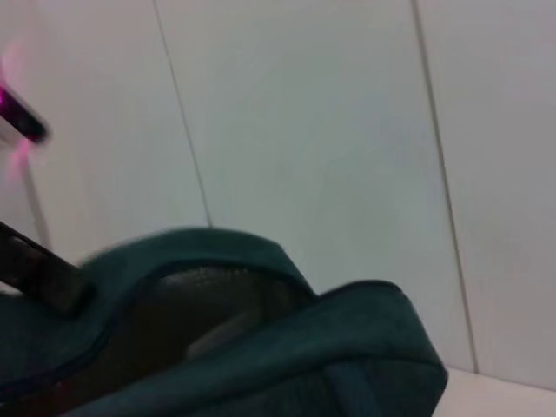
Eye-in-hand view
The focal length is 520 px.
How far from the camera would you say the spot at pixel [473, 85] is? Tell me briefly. Roughly 0.382 metres.
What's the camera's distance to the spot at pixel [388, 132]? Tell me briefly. Roughly 0.444 metres from the viewpoint.
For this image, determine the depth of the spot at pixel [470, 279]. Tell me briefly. Close to 0.427 metres.
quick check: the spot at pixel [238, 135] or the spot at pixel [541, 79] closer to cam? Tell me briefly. That's the spot at pixel [541, 79].
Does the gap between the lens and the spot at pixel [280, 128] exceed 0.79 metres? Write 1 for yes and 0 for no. 0
